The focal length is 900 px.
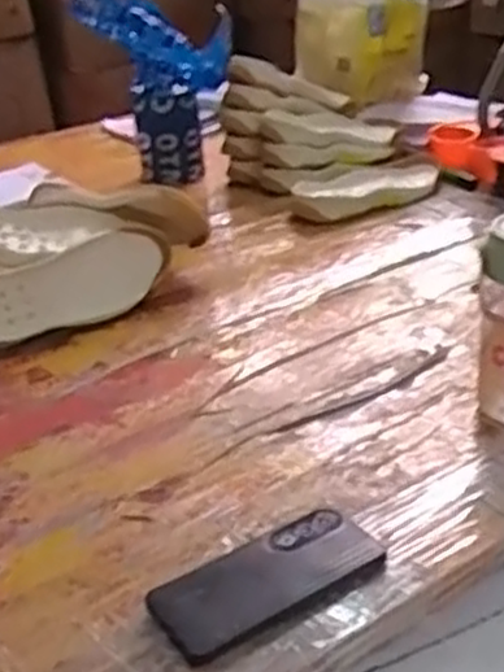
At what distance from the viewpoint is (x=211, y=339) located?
3.305 ft

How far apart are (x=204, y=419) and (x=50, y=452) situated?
0.481 ft

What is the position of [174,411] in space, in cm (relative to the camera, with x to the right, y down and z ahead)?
(-7.5, 7.5, 88.4)

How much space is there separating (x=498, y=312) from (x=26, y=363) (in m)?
0.507

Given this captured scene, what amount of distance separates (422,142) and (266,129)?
0.271 meters

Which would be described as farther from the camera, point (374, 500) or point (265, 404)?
point (265, 404)

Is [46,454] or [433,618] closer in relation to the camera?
[433,618]

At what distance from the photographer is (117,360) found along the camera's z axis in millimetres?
984

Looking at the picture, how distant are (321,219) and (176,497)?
64.5 cm

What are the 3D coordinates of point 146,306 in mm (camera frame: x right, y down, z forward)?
(-127, -35, 1094)

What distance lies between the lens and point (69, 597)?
667 millimetres

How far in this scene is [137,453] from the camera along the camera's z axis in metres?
0.832

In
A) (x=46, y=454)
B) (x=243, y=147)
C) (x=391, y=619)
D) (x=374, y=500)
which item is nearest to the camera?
(x=391, y=619)

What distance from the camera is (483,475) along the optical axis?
0.756m

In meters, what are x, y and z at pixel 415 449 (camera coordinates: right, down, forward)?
(0.146, 0.102, 0.799)

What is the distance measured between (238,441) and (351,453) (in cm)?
10.6

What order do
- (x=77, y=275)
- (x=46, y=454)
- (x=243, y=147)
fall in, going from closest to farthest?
1. (x=46, y=454)
2. (x=77, y=275)
3. (x=243, y=147)

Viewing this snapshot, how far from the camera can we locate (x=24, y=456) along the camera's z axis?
0.831 meters

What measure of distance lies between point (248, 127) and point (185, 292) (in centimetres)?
41.3

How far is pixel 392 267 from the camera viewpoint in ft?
3.787

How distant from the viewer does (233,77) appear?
145.2 centimetres

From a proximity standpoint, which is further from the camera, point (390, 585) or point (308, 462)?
point (308, 462)

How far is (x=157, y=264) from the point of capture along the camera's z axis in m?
1.059
